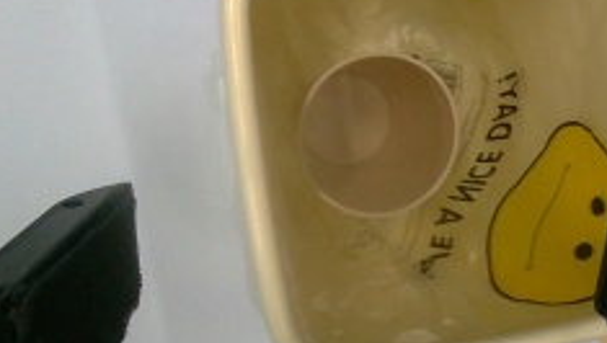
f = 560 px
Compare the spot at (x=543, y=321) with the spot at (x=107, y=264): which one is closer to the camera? The spot at (x=107, y=264).
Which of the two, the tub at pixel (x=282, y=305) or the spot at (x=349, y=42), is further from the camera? The spot at (x=349, y=42).
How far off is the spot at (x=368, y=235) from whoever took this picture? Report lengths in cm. 30.1cm.
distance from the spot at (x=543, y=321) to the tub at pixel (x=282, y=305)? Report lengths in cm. 10.3cm.
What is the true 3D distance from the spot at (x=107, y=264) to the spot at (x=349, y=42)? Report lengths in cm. 24.4cm.
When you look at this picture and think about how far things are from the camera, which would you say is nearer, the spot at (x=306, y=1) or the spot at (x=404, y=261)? The spot at (x=306, y=1).
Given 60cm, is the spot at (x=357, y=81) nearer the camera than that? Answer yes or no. Yes.
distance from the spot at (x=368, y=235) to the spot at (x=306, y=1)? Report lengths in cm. 12.7cm.
